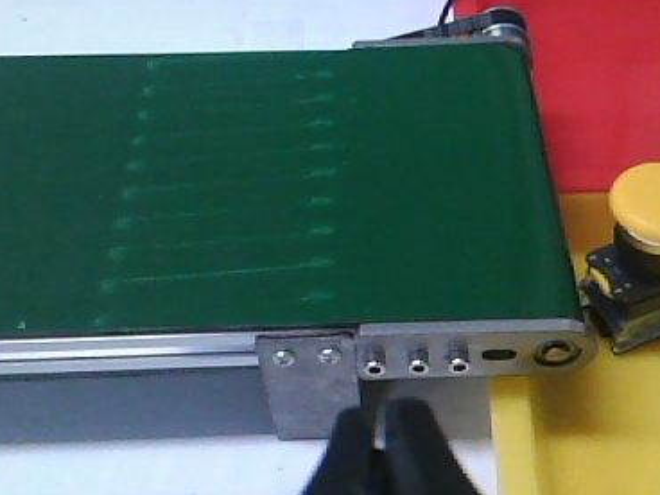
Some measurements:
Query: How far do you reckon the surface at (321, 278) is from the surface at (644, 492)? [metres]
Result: About 0.142 metres apart.
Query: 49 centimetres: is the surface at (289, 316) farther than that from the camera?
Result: No
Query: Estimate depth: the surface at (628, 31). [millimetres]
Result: I'd estimate 495 millimetres.
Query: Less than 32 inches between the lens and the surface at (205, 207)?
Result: Yes
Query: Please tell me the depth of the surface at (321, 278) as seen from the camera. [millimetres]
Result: The surface at (321, 278) sits about 307 millimetres away.
